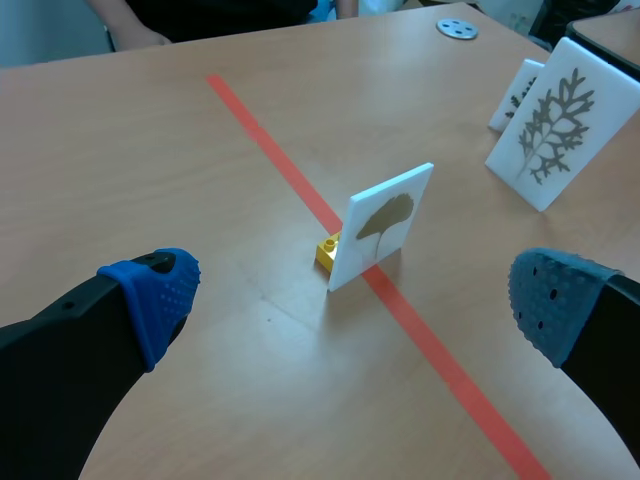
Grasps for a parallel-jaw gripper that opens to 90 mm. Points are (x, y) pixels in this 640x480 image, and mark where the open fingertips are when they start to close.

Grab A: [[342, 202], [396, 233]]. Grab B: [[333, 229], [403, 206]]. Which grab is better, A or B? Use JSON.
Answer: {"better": "A", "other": "finger_hits_object"}

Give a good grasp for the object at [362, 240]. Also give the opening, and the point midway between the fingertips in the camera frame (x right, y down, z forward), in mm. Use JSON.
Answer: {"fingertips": [[374, 181], [428, 222]], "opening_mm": 57, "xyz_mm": [62, -38, 318]}

